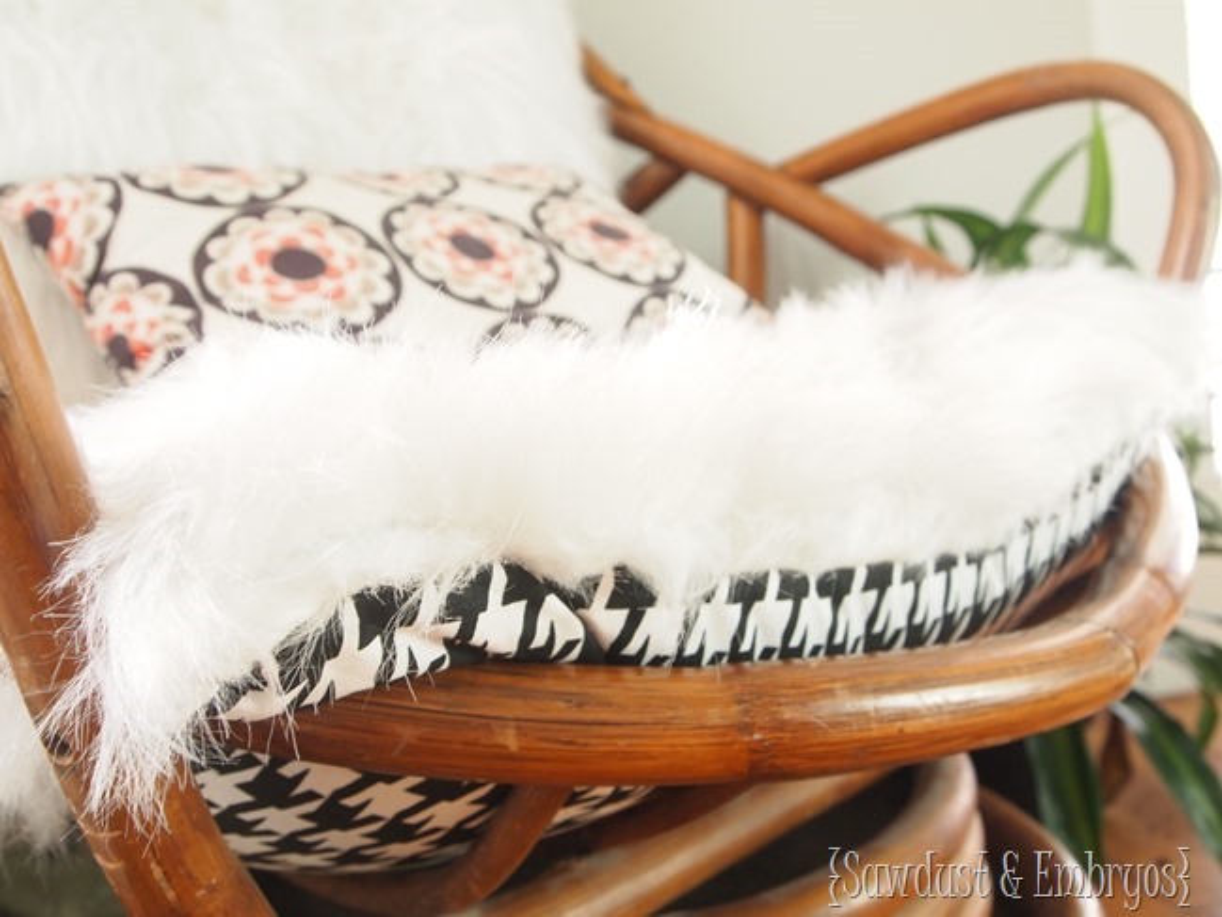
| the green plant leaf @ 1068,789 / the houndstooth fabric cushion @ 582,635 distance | 71 centimeters. |
